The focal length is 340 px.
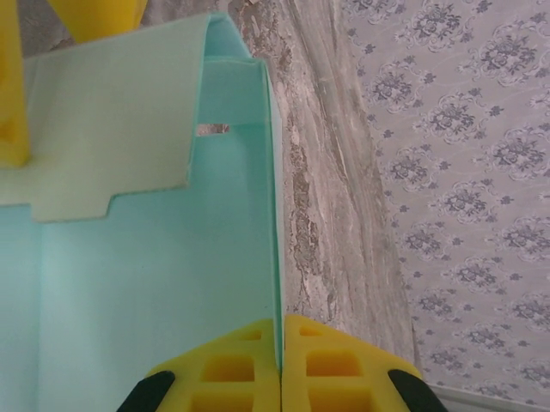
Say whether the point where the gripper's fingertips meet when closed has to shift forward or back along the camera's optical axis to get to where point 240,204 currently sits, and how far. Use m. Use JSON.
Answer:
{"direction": "forward", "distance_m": 0.025}

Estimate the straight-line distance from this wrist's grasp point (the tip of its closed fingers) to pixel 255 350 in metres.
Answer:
0.022

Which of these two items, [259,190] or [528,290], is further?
[528,290]

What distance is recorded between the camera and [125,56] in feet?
0.233

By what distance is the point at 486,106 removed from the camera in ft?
1.318

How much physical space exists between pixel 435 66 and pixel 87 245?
1.426 feet

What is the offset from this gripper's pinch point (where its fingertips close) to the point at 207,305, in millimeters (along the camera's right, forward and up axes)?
(-25, 25, 0)

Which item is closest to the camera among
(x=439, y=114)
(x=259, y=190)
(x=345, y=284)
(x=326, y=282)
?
(x=259, y=190)

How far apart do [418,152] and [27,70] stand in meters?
0.461

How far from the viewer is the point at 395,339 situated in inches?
18.50

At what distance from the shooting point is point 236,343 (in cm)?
7.5

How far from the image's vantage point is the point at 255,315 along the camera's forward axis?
0.376 feet

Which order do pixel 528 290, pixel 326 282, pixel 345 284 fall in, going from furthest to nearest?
pixel 528 290 → pixel 345 284 → pixel 326 282

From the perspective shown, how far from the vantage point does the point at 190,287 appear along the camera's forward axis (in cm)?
12.1

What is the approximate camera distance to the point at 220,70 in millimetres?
83

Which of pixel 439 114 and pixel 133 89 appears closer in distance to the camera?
pixel 133 89

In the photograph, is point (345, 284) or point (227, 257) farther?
point (345, 284)

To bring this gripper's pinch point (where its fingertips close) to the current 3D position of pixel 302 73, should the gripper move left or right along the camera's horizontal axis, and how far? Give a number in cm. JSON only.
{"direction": "right", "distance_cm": 2.5}

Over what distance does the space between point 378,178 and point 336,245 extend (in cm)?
16.5

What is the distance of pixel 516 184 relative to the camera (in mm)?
419

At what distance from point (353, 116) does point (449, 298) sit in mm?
331

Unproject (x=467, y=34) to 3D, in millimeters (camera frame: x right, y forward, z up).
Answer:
(221, 384, 199)

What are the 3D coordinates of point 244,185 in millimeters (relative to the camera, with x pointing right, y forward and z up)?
(-11, 117, 7)

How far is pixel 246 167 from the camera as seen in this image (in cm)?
11.5

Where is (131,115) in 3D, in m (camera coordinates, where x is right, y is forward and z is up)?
(-0.029, 0.067, 0.018)

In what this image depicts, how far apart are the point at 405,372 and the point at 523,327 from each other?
0.562m

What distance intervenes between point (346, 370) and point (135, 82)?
0.074 metres
